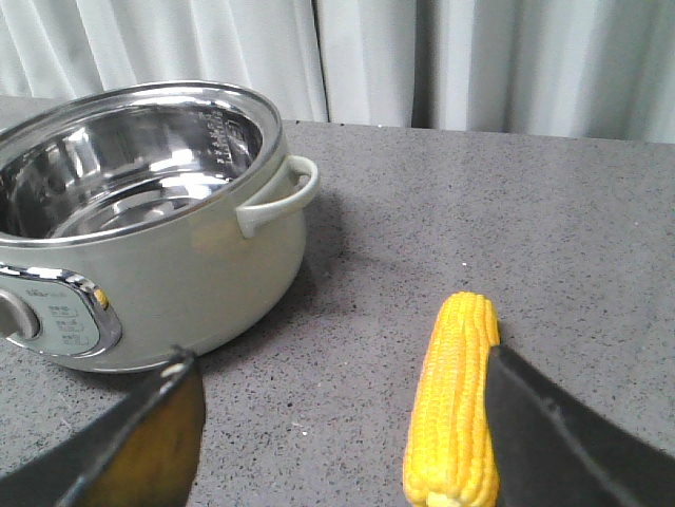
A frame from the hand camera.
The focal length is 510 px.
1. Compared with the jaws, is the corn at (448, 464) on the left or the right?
Right, as far as I can tell.
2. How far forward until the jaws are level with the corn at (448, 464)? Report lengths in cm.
10.6 cm in the pointing direction.
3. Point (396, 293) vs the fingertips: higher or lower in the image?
In the image, point (396, 293) appears higher than the fingertips.
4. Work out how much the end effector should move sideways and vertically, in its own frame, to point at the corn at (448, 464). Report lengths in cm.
You'd move 5.5 cm to the right and 12.5 cm down.
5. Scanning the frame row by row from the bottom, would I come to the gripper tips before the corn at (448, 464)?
No.
